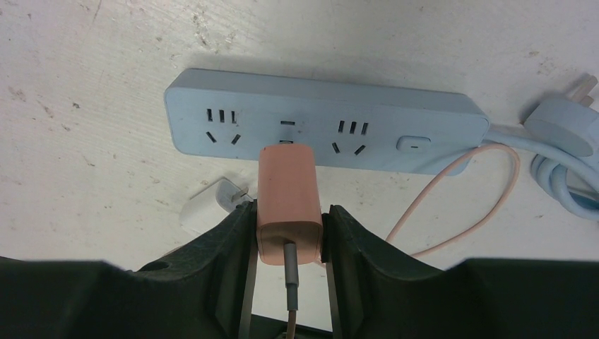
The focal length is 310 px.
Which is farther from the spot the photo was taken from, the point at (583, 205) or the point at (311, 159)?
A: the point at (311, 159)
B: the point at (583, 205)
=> B
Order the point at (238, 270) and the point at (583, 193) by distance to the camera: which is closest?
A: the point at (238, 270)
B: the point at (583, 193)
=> A
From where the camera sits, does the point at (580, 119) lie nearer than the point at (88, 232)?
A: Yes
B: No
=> A
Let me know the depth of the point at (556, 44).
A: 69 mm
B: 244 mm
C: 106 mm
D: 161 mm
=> D
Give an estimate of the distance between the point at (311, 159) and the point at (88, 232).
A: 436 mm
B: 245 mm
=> B
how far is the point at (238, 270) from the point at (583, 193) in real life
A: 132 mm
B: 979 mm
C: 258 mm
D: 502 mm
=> C
